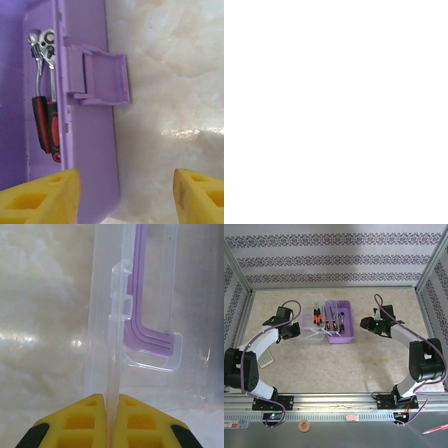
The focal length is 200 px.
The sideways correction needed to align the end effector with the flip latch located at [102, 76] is 2.0 centimeters left.
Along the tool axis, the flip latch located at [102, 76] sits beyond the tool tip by 9.7 centimeters.
